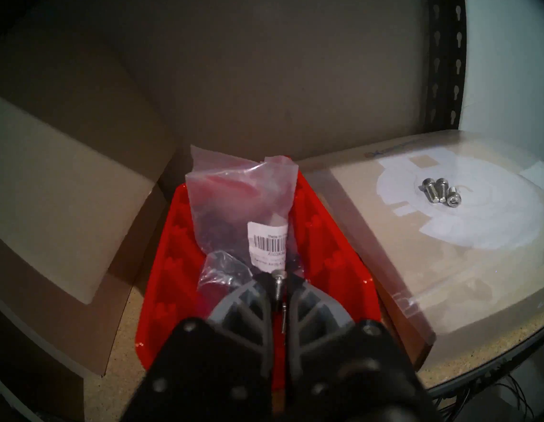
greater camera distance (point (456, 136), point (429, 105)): Point (429, 105)
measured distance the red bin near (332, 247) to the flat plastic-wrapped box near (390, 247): 48 mm
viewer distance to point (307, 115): 327 mm
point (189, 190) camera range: 132 mm
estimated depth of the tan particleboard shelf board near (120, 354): 161 mm
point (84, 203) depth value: 123 mm
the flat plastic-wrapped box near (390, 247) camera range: 137 mm
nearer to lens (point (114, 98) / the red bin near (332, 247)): The red bin near (332, 247)
